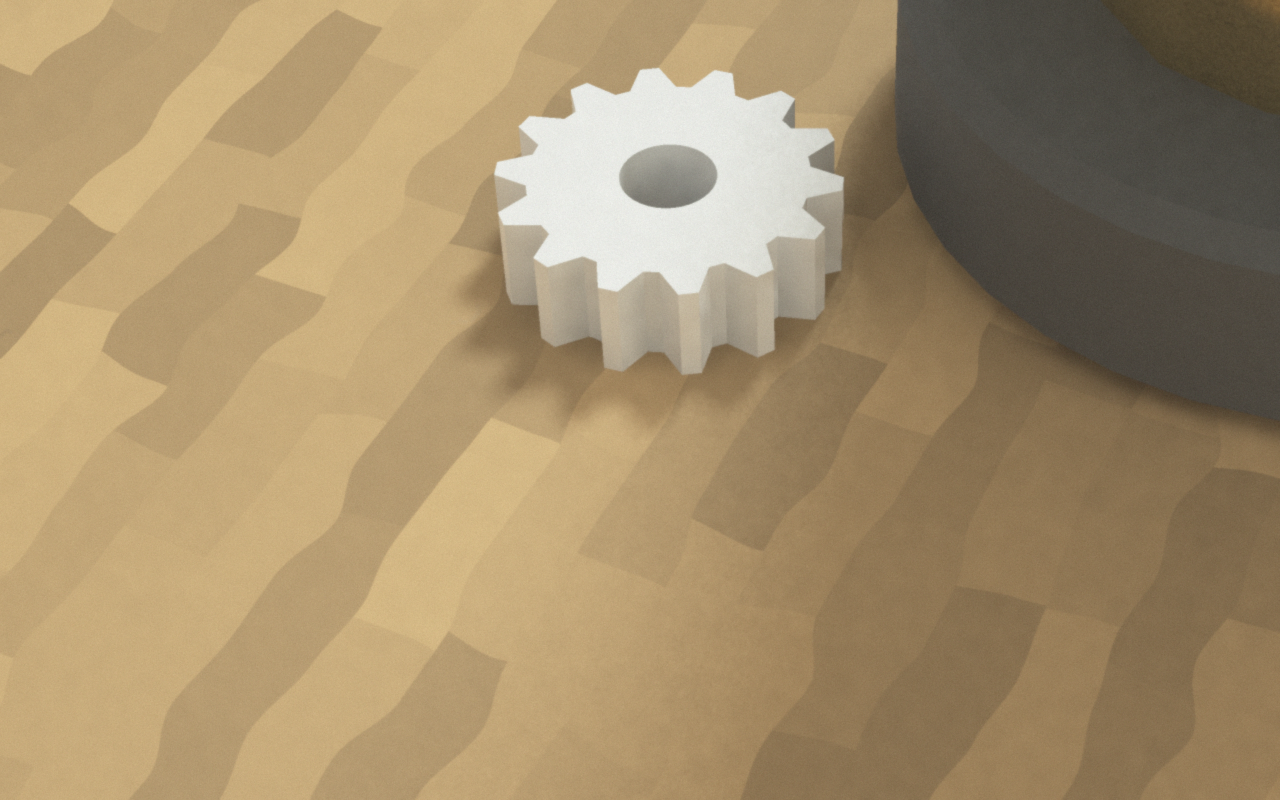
Checking: how far is the gear at (x=684, y=258) from my camera right now in cm? Format: JSON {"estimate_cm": 38.5}
Ranking the spot at (x=888, y=16) and the spot at (x=684, y=287) by distance from the camera, which comes out farther? Format: JSON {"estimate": "spot at (x=888, y=16)"}
Distance, the spot at (x=684, y=287) to the gear at (x=684, y=258) in cm? Format: JSON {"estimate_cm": 0.6}
